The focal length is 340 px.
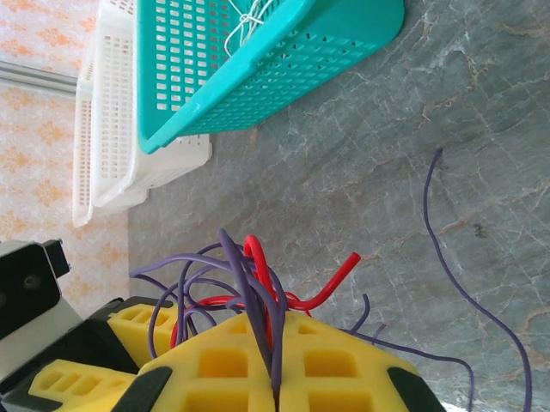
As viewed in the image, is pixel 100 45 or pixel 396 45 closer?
pixel 396 45

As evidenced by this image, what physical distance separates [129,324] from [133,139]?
0.687 feet

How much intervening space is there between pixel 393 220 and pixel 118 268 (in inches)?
29.01

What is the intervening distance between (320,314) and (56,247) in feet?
0.618

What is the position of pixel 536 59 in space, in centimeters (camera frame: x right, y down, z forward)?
(12.2, -6.8, 15.7)

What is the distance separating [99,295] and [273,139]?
640mm

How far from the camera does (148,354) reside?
7.38 inches

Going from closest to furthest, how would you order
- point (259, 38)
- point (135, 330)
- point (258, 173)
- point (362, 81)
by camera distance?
point (259, 38) < point (135, 330) < point (362, 81) < point (258, 173)

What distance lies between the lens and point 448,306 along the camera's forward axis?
18.6 centimetres

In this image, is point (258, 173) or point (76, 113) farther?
point (76, 113)

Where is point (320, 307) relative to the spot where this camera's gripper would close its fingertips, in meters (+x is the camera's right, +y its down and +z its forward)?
(0.033, 0.048, 0.173)

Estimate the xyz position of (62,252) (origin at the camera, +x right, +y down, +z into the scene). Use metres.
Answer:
(-0.127, 0.029, 0.196)

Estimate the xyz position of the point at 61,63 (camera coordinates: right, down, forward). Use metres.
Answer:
(-0.477, -0.308, 0.731)

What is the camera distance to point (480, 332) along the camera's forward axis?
0.566 feet

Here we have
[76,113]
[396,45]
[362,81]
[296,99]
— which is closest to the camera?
[396,45]

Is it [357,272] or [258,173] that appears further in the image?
[258,173]

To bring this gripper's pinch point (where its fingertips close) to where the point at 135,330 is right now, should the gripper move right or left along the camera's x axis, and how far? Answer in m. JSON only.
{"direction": "left", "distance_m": 0.079}

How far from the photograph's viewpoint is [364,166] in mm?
235

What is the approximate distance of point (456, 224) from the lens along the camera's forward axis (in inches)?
7.25

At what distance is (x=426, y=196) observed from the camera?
19.8 centimetres

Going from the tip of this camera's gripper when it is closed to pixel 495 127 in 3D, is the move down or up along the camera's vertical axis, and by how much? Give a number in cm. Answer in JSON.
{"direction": "up", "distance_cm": 7.4}

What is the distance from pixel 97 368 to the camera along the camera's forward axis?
15.8 centimetres

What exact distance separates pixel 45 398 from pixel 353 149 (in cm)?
22.3

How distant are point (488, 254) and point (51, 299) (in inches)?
9.41

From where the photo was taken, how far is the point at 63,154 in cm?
76.5

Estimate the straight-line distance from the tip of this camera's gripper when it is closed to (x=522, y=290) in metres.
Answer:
0.133

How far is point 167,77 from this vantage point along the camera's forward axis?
1.090 feet
